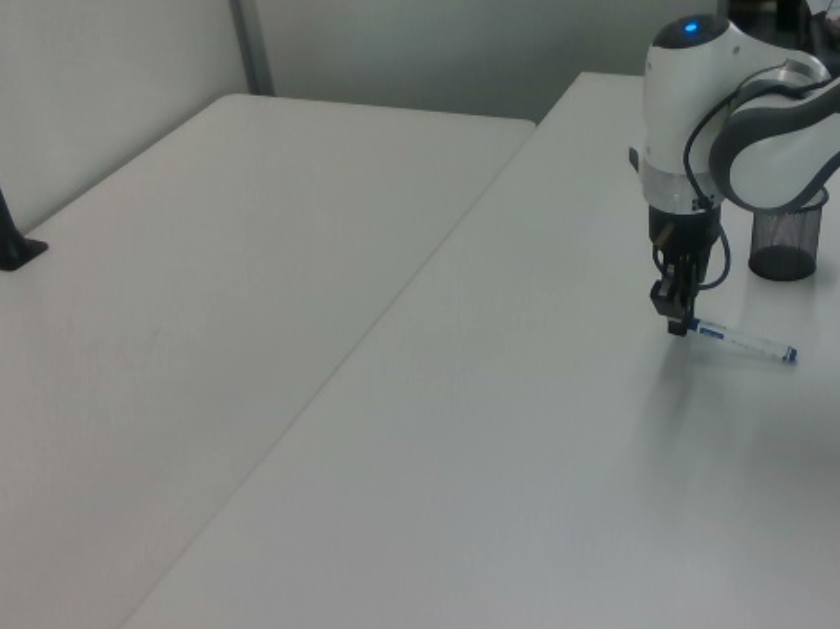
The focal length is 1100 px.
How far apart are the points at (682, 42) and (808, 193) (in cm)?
17.8
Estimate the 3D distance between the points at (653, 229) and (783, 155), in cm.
22.6
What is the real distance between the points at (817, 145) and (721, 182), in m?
0.091
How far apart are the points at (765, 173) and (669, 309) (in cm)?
25.1
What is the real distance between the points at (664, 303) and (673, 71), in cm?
25.5
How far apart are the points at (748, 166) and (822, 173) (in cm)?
6.3
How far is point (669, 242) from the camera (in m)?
1.126
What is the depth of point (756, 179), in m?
0.943
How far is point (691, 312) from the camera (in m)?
1.235
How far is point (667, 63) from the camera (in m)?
0.996
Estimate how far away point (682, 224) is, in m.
1.106
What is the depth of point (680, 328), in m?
1.218
